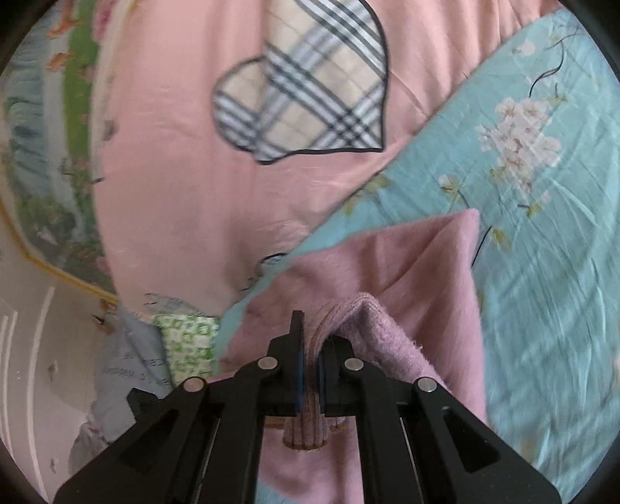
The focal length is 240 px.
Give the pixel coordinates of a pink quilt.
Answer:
[174, 174]

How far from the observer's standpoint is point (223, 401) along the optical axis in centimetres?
6.3

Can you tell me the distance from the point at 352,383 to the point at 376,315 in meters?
0.034

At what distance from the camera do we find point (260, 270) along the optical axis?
1.253ft

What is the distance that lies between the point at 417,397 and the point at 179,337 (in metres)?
0.652

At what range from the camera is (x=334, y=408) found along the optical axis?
0.067 meters

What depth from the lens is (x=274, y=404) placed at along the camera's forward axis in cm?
6.6

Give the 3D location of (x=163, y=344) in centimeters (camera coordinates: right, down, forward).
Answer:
(-45.2, 27.5, 60.3)

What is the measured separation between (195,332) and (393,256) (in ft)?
1.777

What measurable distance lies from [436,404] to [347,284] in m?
0.152

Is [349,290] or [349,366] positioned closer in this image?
[349,366]

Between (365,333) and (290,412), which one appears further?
(365,333)

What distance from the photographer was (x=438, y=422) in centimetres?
4.8

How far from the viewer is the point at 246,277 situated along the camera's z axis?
0.399m

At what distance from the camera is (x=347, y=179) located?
0.259m

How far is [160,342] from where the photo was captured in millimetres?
601

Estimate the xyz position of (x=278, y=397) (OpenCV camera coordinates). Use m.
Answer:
(-0.010, 0.047, 0.068)

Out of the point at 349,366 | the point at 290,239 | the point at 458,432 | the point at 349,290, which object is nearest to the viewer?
the point at 458,432
